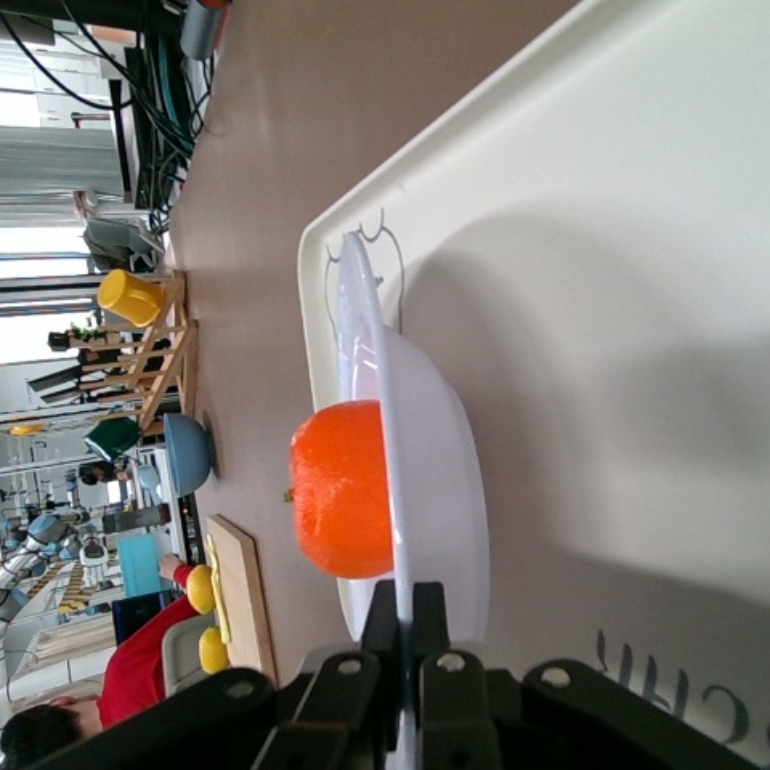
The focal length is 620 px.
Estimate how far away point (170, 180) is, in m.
1.00
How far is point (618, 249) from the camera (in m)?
0.17
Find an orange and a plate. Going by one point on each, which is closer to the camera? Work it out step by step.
Orange: at (339, 466), depth ≈ 20.6 cm
Plate: at (438, 509), depth ≈ 16.8 cm
Depths: 16.8 < 20.6
Answer: plate
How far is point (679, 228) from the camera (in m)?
0.15
